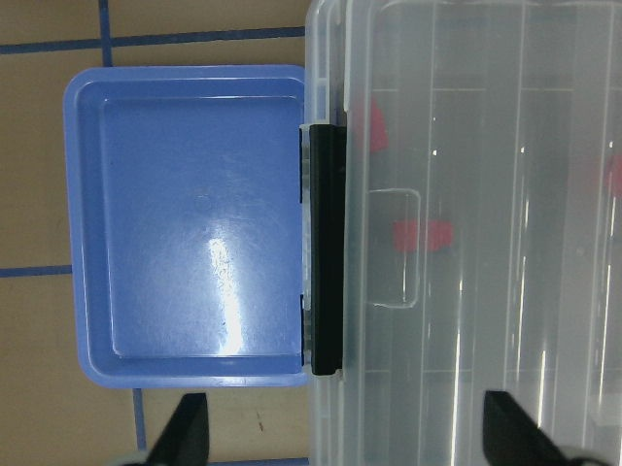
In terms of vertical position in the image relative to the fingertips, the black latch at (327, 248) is further up.
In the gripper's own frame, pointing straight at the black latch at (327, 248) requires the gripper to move up.
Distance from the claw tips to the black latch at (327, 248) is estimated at 0.165 m.
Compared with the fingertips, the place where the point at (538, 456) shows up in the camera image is lower.
